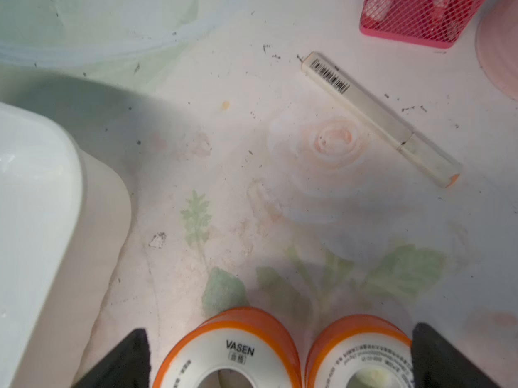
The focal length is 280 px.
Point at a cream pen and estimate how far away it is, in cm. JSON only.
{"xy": [379, 118], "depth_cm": 19.7}
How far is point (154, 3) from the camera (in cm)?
25.5
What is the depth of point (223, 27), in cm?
24.0
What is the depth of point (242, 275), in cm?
19.0
